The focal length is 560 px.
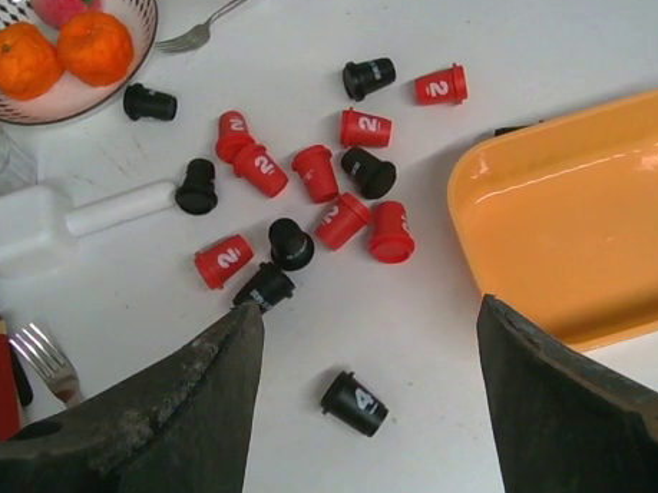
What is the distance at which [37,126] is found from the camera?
0.559 meters

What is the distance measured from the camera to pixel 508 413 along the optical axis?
11.4cm

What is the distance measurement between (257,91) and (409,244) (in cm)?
22.4

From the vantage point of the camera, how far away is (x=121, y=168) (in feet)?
1.736

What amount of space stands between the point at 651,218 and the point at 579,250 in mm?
63

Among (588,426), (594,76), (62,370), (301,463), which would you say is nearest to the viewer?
(588,426)

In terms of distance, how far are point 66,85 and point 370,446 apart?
45.1 centimetres

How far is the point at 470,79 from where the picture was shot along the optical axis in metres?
0.509

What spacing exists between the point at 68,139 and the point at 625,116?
502 millimetres

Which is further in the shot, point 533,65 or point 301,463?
point 533,65

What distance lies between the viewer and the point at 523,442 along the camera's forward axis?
0.105 m

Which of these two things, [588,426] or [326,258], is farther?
[326,258]

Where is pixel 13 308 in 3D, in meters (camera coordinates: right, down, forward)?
(-0.276, 0.054, 0.492)

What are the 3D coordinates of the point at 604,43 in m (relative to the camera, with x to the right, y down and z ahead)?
(0.253, -0.187, 0.504)

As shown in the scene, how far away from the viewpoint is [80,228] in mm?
499

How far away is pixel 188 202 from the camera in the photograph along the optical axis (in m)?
0.479

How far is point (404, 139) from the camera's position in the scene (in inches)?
19.56

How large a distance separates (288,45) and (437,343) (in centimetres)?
32.5

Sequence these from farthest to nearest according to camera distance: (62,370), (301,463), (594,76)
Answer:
1. (594,76)
2. (62,370)
3. (301,463)

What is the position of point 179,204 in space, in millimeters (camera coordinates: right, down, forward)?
(-128, -37, 482)

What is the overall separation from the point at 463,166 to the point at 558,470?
340mm

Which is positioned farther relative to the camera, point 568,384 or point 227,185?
point 227,185

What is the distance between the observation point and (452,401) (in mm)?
415
